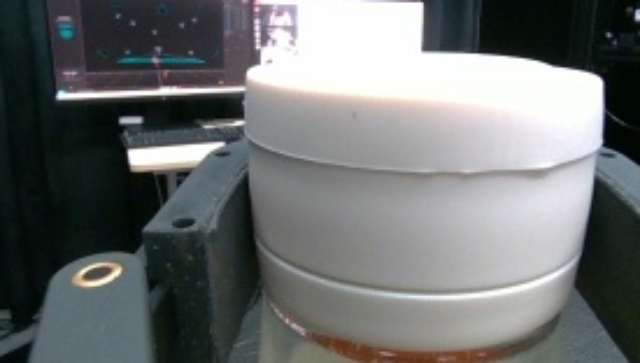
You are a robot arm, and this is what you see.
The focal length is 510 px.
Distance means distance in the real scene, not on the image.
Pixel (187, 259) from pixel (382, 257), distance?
about 2.7 cm

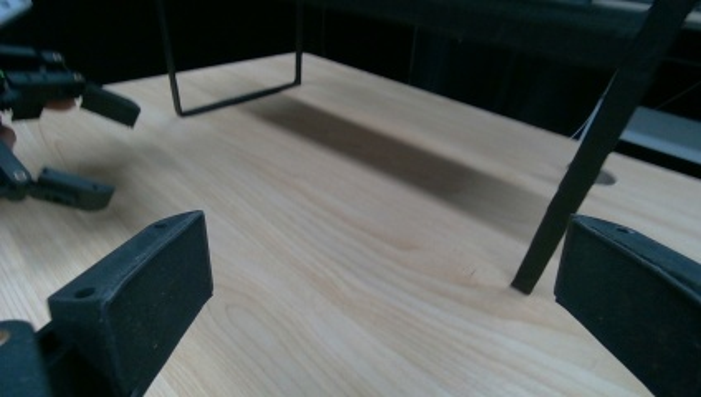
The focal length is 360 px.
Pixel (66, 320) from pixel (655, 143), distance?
about 165.0 cm

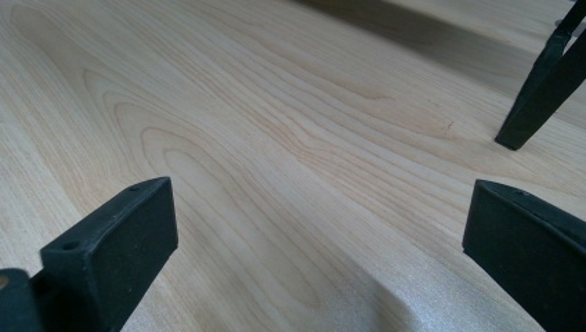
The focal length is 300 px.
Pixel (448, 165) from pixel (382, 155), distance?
about 4.6 cm

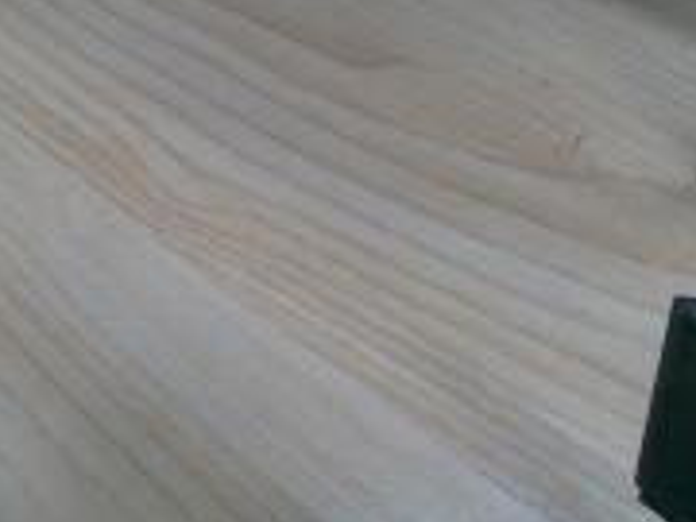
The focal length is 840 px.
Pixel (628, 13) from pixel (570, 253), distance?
about 11.9 cm

